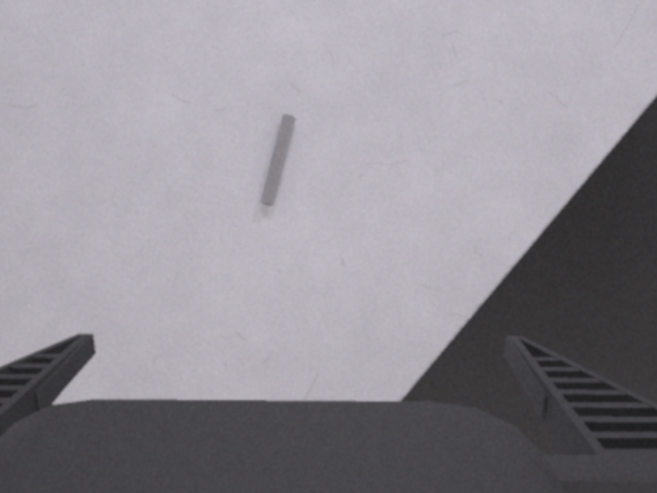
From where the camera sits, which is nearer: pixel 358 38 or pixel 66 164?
pixel 66 164

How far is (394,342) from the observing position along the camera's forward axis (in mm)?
373

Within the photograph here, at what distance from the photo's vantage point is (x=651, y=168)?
134.7cm

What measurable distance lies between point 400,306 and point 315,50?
0.174 meters

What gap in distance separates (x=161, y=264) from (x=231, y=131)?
0.093 meters

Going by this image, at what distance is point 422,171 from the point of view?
383 millimetres

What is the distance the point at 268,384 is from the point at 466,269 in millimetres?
146

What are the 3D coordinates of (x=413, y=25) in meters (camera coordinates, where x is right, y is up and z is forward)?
(0.056, 0.146, 0.390)

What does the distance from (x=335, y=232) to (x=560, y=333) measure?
1.070 metres

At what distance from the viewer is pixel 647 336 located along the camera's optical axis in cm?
131.6

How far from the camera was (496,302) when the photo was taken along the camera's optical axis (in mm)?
1285

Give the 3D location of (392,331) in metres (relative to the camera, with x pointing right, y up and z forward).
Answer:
(0.041, -0.054, 0.373)

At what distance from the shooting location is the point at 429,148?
385 mm

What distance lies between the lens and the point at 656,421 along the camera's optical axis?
107 millimetres

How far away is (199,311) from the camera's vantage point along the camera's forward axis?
36.2 cm

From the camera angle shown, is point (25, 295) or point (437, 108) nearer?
point (25, 295)

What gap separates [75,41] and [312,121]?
155 mm

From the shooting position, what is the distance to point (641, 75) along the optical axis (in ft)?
1.328

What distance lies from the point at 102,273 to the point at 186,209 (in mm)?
63

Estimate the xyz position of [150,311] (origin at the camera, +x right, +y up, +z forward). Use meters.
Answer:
(-0.109, -0.040, 0.358)
